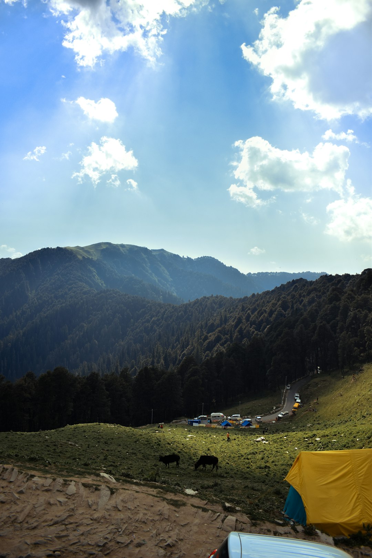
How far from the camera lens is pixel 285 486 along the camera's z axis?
22375 mm

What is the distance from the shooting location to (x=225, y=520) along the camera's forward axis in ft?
47.0

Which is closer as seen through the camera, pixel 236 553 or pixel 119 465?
pixel 236 553

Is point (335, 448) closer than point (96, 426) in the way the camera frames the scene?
Yes

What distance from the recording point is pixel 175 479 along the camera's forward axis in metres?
21.9

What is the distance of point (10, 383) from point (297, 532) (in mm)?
69485

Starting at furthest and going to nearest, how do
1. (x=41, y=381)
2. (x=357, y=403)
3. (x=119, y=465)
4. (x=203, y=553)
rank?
1. (x=41, y=381)
2. (x=357, y=403)
3. (x=119, y=465)
4. (x=203, y=553)

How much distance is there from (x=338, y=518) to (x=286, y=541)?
9.31 m

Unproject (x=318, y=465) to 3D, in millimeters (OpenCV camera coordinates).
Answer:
(7043, 9937, 16938)

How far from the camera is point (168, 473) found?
80.9 ft

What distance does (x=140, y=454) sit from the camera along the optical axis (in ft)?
100

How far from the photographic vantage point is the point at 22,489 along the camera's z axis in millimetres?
14766

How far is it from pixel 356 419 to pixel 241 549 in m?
51.3

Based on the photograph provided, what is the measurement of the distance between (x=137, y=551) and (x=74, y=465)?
37.9 ft

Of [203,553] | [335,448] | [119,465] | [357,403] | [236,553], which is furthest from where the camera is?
[357,403]

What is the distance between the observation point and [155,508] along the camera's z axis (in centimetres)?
1473

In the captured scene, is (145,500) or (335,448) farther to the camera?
(335,448)

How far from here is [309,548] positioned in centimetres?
780

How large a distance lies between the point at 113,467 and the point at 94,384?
59290 millimetres

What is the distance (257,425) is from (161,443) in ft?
119

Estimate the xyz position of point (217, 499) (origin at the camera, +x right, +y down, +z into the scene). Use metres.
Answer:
(1.70, 11.85, 17.14)

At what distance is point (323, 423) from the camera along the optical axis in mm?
55656

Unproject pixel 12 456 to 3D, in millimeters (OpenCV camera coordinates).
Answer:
(-11111, 11354, 20406)
